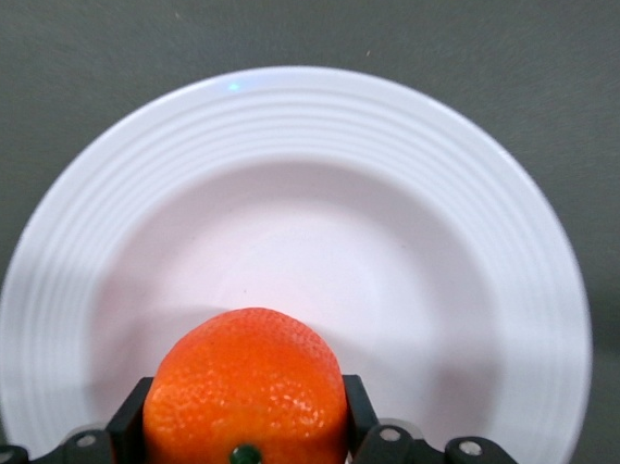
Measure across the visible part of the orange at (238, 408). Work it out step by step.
Real size ≈ 6.0 cm
Opposite edges: (144, 408), (346, 408)
Size in pixels = 346 - 144 = 202 px
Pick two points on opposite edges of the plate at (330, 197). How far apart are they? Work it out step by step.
Real size ≈ 21.0 cm
Opposite edges: (15, 251), (583, 288)
Size in pixels = √((583 - 15)² + (288 - 251)²) = 569 px
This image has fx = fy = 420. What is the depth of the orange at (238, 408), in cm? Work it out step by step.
Depth = focal length × real size / size in pixels = 420 × 6.0 / 202 = 12.5 cm
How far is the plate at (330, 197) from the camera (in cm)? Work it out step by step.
Depth = focal length × real size / size in pixels = 420 × 21.0 / 569 = 15.5 cm
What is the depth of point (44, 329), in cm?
15.7
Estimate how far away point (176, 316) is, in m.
0.174
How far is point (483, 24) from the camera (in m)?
0.169
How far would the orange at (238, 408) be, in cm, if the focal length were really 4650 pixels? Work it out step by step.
Depth = focal length × real size / size in pixels = 4650 × 6.0 / 202 = 138.1 cm
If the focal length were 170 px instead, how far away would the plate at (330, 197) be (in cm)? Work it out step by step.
Depth = focal length × real size / size in pixels = 170 × 21.0 / 569 = 6.3 cm
